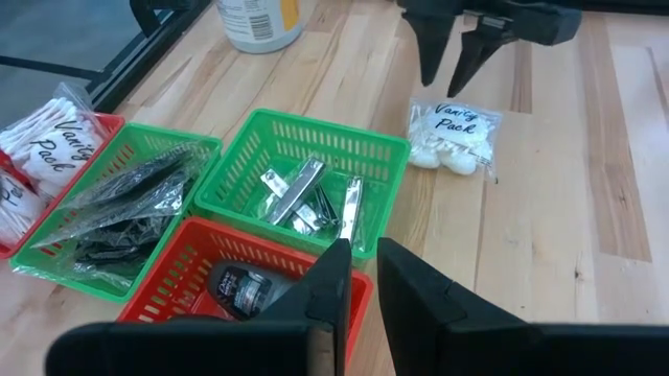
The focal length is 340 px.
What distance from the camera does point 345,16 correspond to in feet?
1.630

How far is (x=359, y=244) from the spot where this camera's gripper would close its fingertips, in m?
0.186

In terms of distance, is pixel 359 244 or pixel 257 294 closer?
pixel 257 294

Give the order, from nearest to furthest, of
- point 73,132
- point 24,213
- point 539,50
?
point 24,213 < point 73,132 < point 539,50

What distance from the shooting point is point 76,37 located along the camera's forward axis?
7.050 ft

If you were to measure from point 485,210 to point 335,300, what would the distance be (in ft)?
0.907

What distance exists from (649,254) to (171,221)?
382 millimetres

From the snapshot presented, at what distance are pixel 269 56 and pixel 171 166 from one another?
25.6 centimetres

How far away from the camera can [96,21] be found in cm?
223.3

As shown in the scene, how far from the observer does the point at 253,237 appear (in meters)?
0.245

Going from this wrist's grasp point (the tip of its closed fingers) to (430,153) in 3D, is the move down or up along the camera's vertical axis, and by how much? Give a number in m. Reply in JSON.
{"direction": "up", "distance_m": 0.055}

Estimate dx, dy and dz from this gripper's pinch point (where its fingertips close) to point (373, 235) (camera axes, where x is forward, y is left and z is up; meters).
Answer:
(0.140, -0.017, -0.014)

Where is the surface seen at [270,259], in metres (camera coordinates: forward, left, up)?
(0.254, 0.050, -0.051)

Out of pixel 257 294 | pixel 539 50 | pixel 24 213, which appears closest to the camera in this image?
pixel 257 294

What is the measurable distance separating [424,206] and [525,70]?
232 mm

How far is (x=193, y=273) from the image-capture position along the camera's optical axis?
0.272 m

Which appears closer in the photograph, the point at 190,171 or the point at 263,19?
the point at 190,171

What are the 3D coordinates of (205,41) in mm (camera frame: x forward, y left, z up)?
(493, 193, 220)

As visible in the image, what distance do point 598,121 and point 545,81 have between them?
73mm

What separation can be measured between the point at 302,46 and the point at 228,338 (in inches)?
19.02

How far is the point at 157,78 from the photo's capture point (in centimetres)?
45.5

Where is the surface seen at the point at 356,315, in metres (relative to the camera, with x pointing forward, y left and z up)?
(0.211, -0.013, -0.078)

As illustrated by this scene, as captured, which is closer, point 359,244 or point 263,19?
point 359,244

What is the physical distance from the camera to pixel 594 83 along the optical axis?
1.252ft

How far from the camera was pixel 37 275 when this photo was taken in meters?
0.243

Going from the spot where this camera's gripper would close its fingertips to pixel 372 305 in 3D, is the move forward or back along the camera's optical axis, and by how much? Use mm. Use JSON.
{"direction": "forward", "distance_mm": 160}

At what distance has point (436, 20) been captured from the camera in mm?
323
